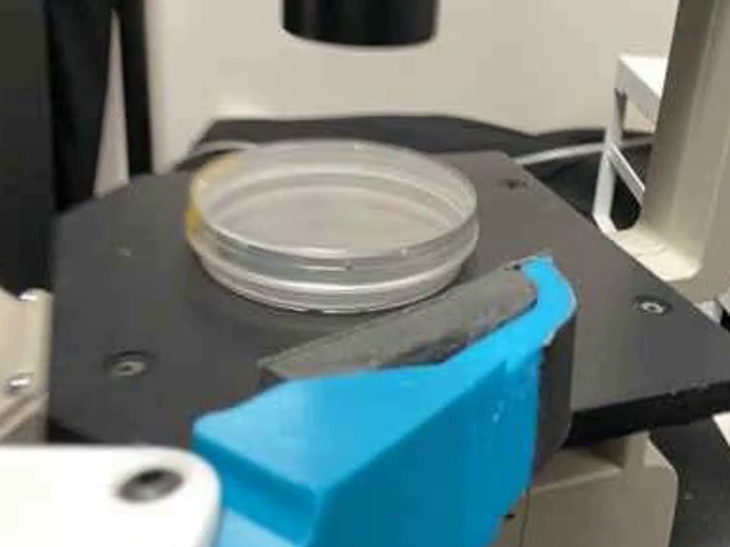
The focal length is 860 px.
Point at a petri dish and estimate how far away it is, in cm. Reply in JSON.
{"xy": [334, 225], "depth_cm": 26.4}
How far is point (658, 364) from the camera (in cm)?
24.3
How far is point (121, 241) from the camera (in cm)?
29.0
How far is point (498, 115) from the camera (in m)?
1.01
